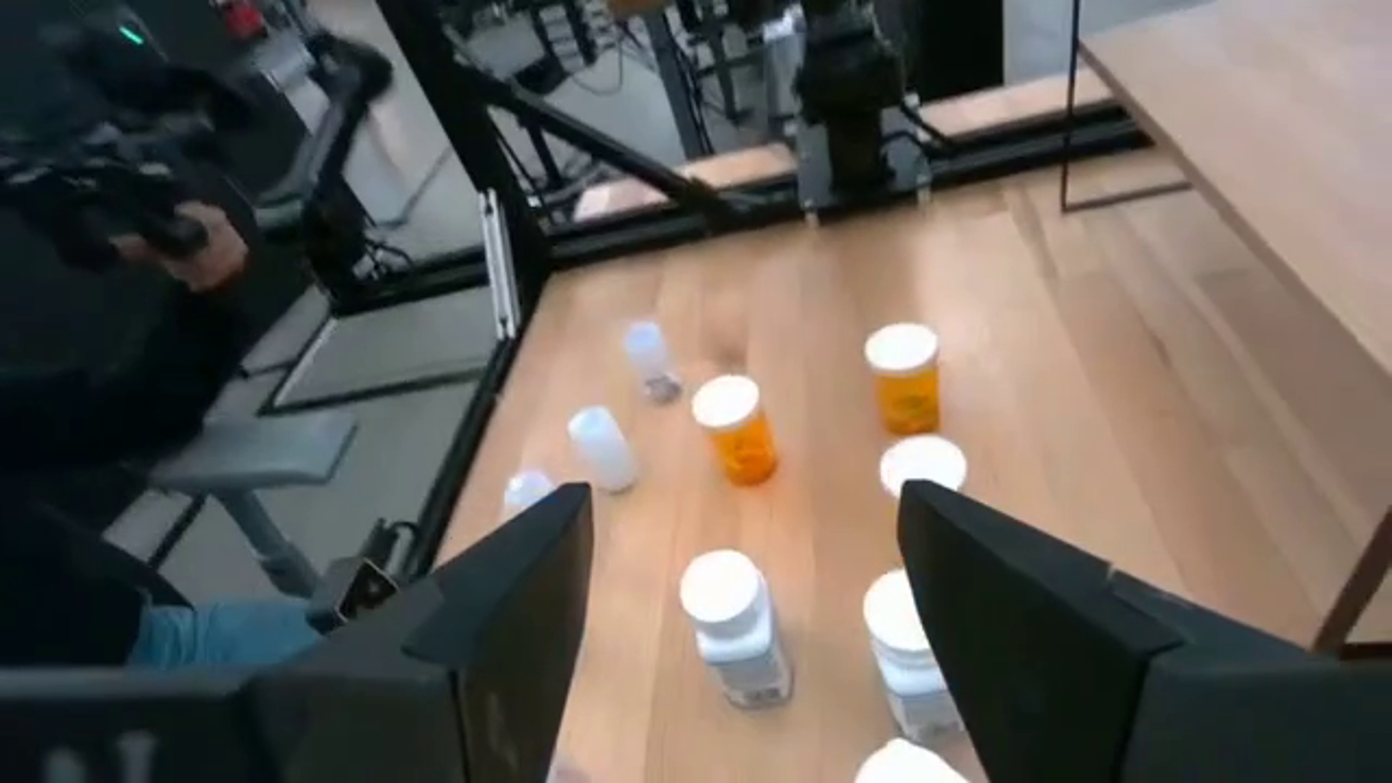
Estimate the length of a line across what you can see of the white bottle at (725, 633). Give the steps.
Real size ≈ 3.8 cm
Edge pixels: (699, 643), (773, 618)
Size in pixels = √((773 - 699)² + (643 - 618)²) = 78 px
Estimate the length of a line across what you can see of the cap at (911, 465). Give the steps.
Real size ≈ 4.4 cm
Edge pixels: (879, 469), (964, 460)
Size in pixels = √((964 - 879)² + (469 - 460)²) = 85 px
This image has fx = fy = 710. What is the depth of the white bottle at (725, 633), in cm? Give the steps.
Depth = focal length × real size / size in pixels = 710 × 3.8 / 78 = 34.6 cm
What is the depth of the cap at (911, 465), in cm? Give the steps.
Depth = focal length × real size / size in pixels = 710 × 4.4 / 85 = 36.8 cm
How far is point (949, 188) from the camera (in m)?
0.684
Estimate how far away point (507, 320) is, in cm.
72.6
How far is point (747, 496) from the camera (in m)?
0.482
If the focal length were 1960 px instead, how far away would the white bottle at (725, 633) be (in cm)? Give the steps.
Depth = focal length × real size / size in pixels = 1960 × 3.8 / 78 = 95.5 cm
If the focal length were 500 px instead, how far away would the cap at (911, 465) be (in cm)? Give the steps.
Depth = focal length × real size / size in pixels = 500 × 4.4 / 85 = 25.9 cm
